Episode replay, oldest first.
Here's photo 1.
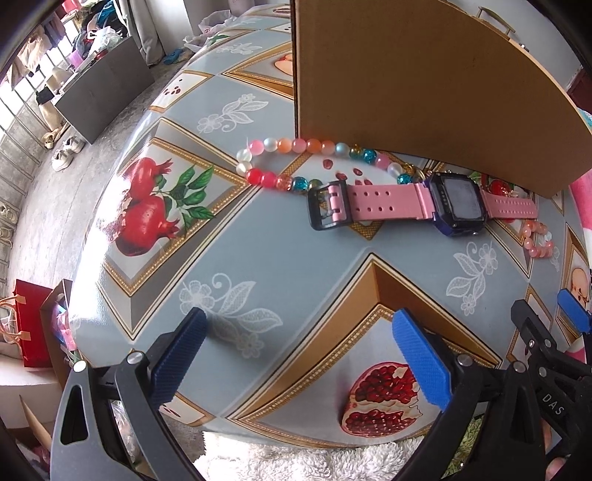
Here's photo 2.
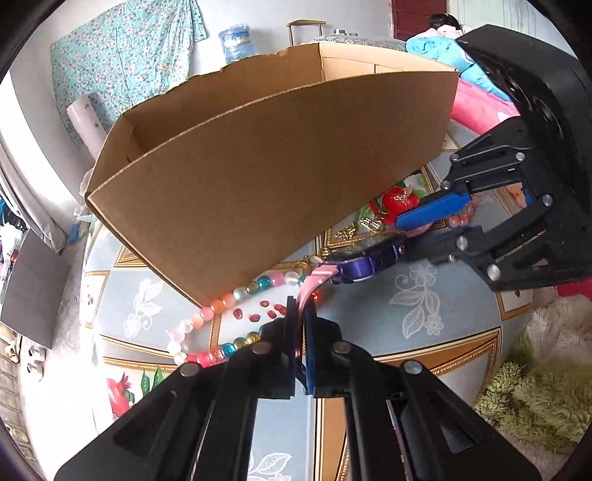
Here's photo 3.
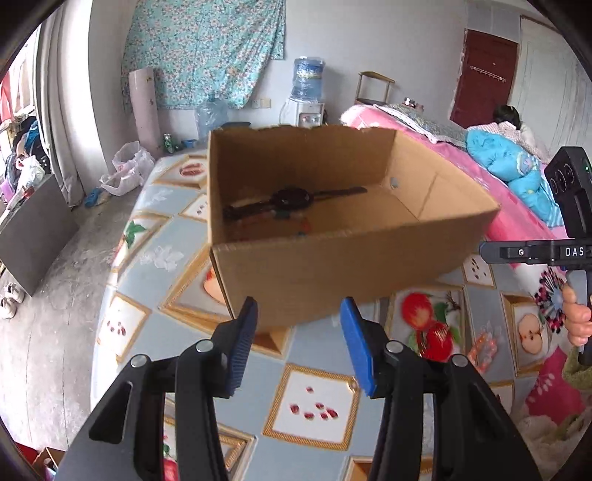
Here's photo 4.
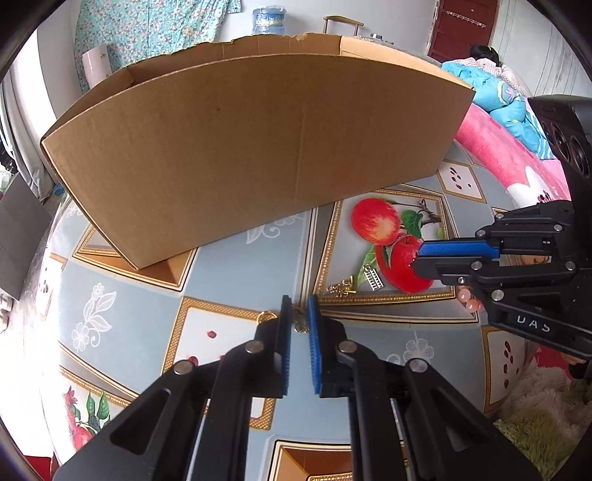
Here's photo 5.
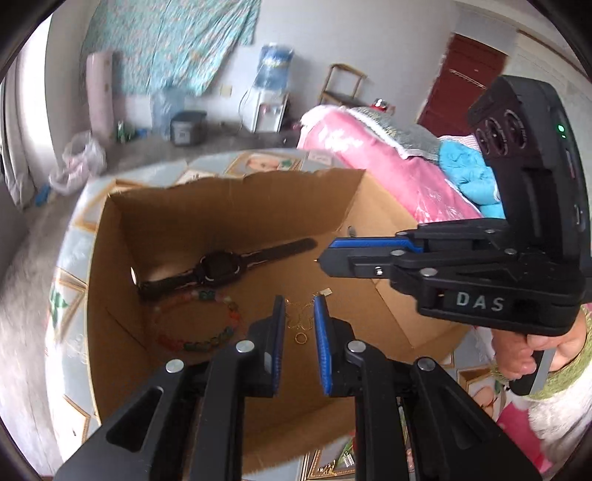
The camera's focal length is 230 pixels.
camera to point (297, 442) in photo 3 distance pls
4.9 in.

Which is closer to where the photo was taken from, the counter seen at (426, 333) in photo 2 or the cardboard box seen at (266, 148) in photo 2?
The cardboard box.

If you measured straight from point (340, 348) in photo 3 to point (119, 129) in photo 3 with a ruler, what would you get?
75.7 in.

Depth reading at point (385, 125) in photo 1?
4.5 in.

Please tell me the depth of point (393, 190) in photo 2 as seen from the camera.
7.4 in.

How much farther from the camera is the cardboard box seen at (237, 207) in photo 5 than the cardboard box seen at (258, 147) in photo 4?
5.1 in.

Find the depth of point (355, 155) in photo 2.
5.1 in.

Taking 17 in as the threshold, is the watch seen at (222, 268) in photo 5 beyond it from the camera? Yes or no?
No.

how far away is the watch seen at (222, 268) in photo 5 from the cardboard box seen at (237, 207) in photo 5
2.7 in.

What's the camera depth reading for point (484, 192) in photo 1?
4.8 in.

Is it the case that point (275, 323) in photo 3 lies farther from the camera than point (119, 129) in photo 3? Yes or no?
No.

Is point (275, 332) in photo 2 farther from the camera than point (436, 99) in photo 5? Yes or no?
No.

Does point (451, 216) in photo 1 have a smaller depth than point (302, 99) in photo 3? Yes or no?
Yes.

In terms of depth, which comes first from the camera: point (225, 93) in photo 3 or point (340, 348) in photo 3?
Point (340, 348) in photo 3.

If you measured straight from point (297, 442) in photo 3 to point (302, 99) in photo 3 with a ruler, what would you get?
76.6 in.

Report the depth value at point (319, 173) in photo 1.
5.3 in.

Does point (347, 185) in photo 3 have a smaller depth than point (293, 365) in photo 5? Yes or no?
No.

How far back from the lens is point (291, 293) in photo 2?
5.8 in.

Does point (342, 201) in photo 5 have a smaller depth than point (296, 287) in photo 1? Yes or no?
No.

